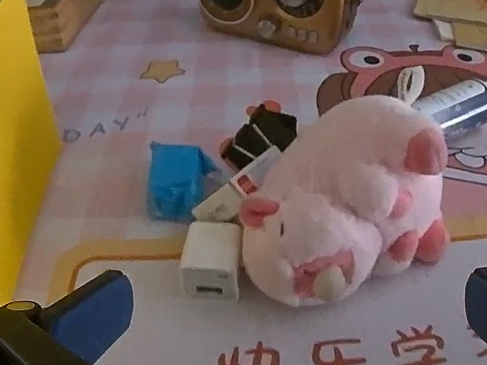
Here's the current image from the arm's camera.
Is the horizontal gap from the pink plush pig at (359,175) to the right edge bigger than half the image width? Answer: No
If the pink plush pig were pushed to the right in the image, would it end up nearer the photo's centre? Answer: No
